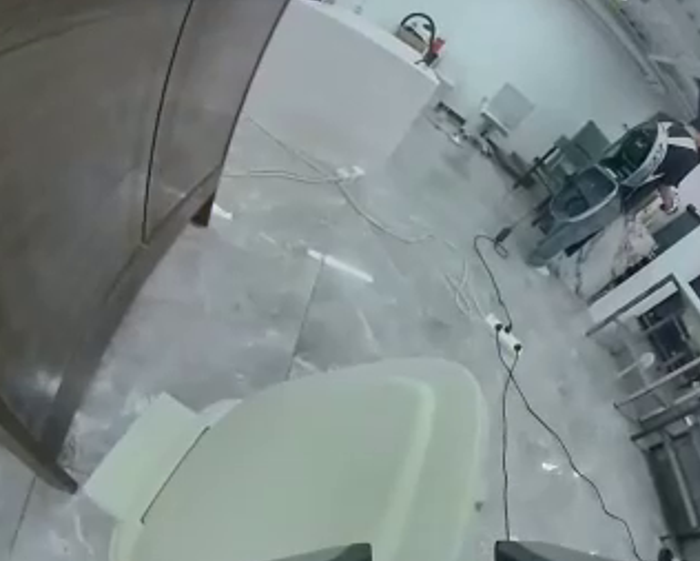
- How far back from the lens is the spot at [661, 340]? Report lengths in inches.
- 72.5 in
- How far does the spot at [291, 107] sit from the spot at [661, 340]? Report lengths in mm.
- 2820 mm
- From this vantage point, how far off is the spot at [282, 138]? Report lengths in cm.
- 163.4 cm
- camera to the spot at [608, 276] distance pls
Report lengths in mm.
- 2314 mm
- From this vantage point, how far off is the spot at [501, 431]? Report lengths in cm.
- 96.3 cm
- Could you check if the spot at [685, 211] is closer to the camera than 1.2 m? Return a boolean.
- False
